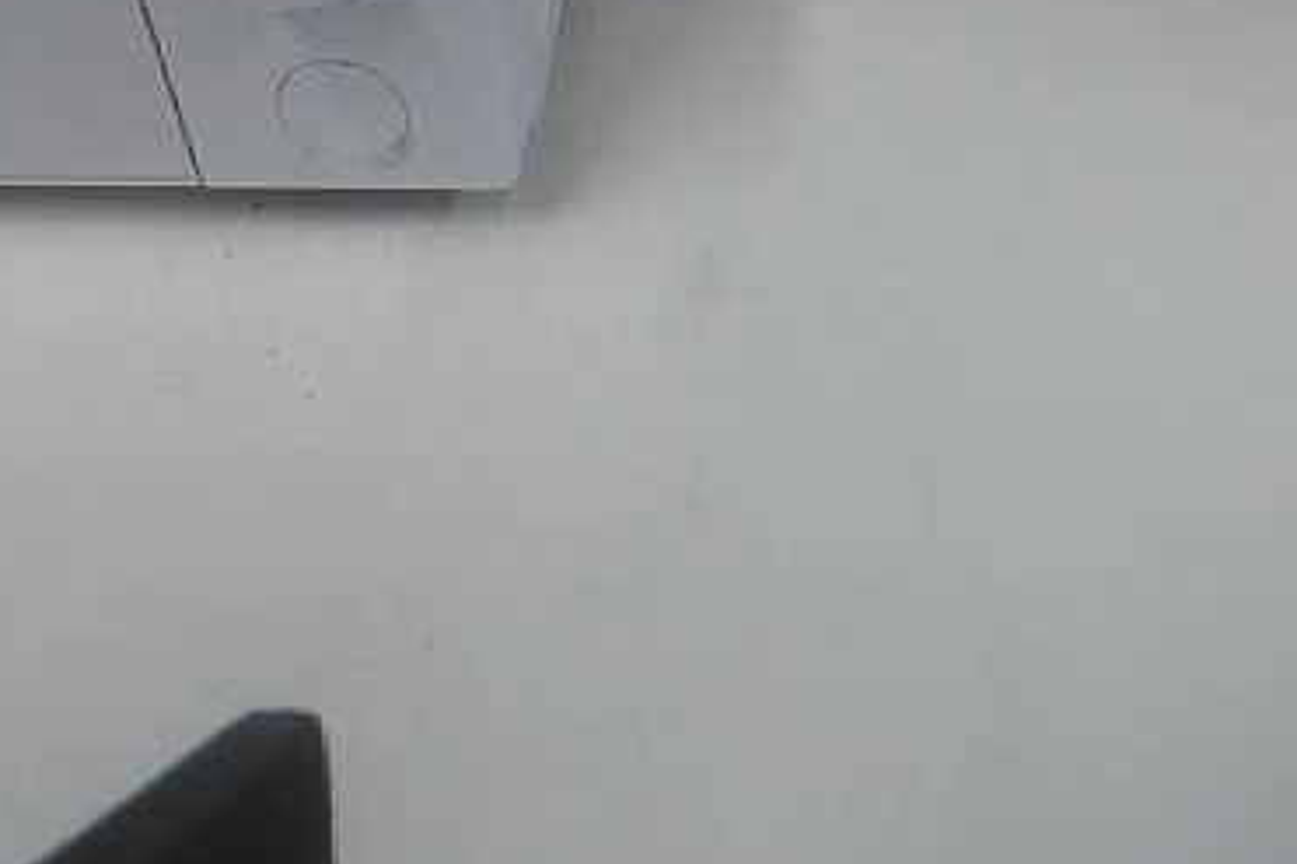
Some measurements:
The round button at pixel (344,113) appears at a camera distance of 0.488 meters.
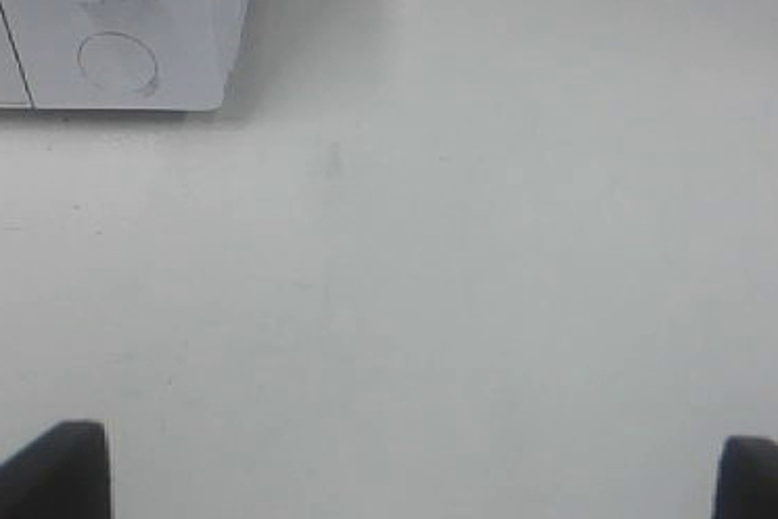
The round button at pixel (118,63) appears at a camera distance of 0.488 meters.
